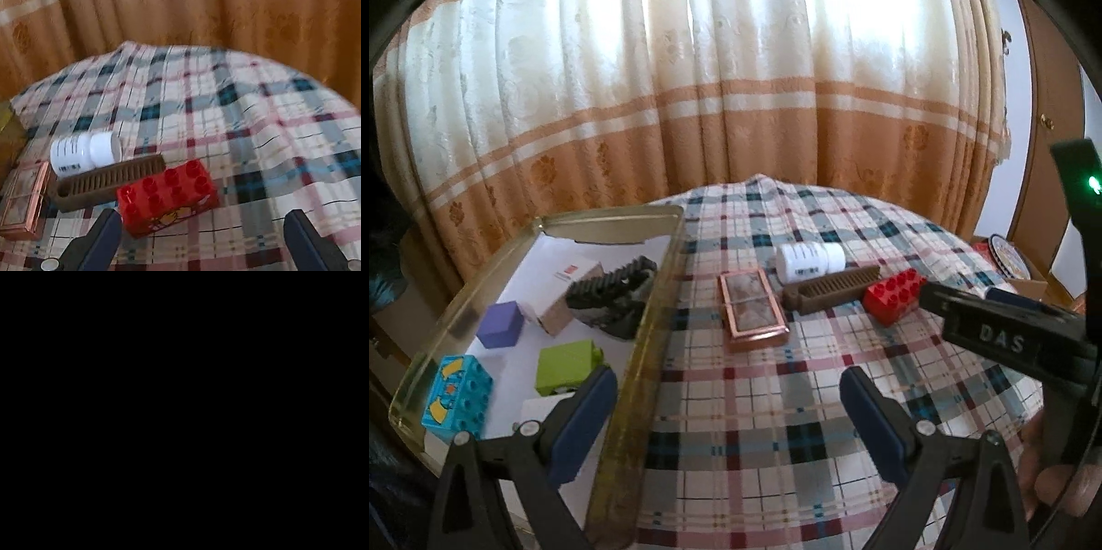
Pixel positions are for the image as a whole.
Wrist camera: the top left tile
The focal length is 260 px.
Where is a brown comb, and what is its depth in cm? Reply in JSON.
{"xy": [110, 184], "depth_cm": 18.2}
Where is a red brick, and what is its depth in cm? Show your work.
Position in the image: (169, 201)
Opposite edges: (157, 174), (176, 221)
Apparent size = sqrt((176 - 157)^2 + (221 - 174)^2) = 51 px
Physical size: about 3.4 cm
Distance = focal length * physical size / apparent size = 260 * 3.4 / 51 = 17.3 cm
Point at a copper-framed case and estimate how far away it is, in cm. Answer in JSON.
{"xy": [26, 203], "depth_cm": 17.1}
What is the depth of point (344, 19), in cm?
53.7
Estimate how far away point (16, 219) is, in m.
0.161
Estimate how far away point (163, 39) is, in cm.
51.0
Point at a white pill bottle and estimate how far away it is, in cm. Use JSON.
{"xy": [85, 152], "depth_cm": 18.7}
